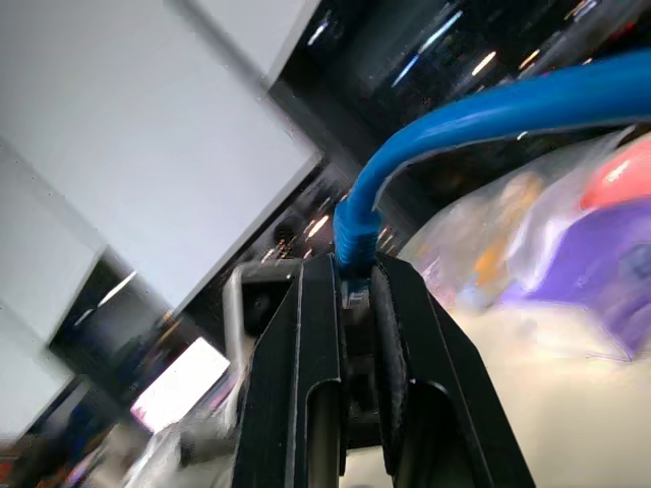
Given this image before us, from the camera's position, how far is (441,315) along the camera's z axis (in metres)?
0.071

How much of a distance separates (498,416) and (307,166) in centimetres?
99.9

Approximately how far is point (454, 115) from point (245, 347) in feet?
0.551

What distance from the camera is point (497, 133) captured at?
6.1cm

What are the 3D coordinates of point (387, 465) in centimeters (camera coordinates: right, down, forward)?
(1.2, 3.9, 7.1)

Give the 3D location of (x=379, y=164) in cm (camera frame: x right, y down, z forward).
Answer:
(1.1, -1.5, 7.6)

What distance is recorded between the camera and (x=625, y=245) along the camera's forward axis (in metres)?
0.283

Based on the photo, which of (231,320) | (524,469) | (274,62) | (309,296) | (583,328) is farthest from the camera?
(274,62)

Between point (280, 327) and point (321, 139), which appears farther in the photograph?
point (321, 139)

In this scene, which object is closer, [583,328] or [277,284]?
[277,284]

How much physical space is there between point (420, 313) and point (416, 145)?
29 mm

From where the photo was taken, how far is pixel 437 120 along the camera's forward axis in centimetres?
6.6

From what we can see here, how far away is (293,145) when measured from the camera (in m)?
1.028

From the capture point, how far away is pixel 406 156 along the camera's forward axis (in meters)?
0.072

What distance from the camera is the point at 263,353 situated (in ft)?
0.215

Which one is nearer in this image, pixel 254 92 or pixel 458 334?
pixel 458 334

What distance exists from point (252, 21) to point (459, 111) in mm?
924

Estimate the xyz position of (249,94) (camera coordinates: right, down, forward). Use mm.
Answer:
(-174, -370, 989)

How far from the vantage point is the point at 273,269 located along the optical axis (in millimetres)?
219

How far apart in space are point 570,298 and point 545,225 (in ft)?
0.250

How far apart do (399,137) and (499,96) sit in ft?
0.058

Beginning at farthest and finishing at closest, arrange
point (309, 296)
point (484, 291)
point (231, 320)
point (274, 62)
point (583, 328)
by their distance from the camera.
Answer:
1. point (274, 62)
2. point (484, 291)
3. point (583, 328)
4. point (231, 320)
5. point (309, 296)

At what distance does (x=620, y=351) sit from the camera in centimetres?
27.5
